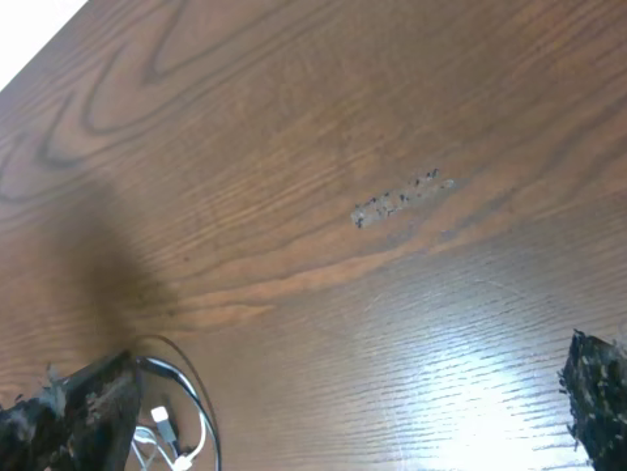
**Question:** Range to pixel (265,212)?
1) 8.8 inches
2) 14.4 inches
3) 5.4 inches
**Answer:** 2

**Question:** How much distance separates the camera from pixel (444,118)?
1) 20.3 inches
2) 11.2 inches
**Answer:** 2

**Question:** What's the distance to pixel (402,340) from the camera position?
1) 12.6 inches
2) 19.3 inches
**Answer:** 1

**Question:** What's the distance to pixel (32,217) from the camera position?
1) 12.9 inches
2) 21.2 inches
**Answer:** 2

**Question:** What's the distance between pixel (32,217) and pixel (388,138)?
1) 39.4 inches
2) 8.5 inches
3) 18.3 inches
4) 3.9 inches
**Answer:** 3

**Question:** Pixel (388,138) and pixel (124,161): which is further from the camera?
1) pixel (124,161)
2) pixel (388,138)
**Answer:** 1

